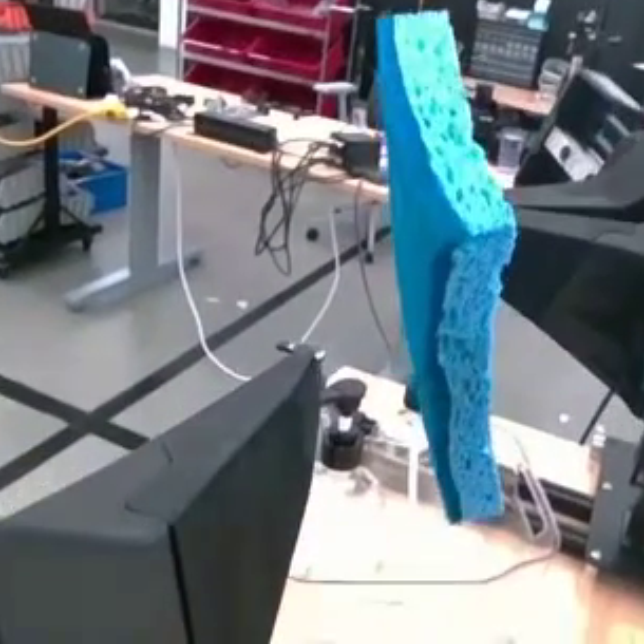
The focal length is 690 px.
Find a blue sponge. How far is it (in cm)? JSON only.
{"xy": [450, 210], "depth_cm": 10.1}
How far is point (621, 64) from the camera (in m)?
4.58
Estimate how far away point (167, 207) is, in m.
3.17
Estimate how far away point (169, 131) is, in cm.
215.1
